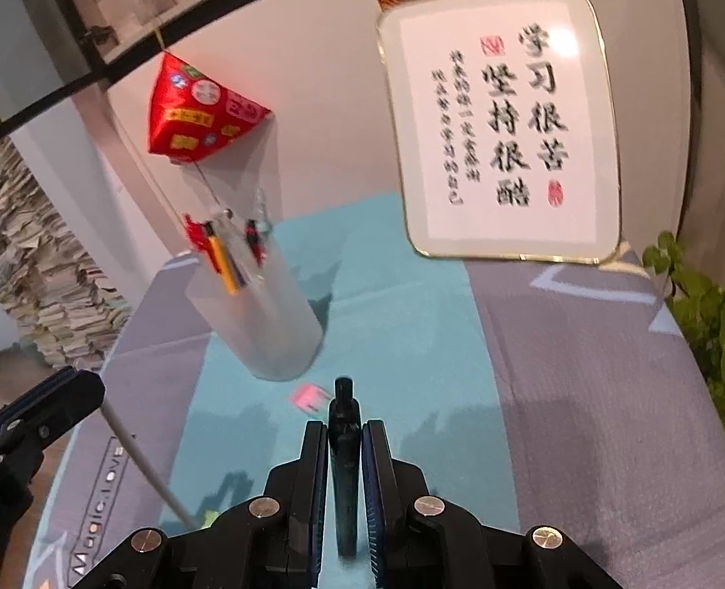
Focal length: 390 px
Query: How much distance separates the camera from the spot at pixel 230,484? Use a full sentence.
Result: The spot at pixel 230,484 lies at roughly 237 mm from the camera.
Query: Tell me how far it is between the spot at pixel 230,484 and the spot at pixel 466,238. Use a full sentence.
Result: The 3D distance between the spot at pixel 230,484 and the spot at pixel 466,238 comes to 274 mm.
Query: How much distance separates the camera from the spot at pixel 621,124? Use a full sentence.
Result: The spot at pixel 621,124 lies at roughly 528 mm from the camera.
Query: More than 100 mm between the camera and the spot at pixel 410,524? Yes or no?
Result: No.
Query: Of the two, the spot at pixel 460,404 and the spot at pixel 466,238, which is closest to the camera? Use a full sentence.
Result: The nearer to the camera, of the spot at pixel 460,404 and the spot at pixel 466,238, is the spot at pixel 460,404.
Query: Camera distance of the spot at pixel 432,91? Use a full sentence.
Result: Measured from the camera, the spot at pixel 432,91 is 296 mm away.
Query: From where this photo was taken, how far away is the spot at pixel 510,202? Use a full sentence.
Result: The distance between the lens and the spot at pixel 510,202 is 301 mm.
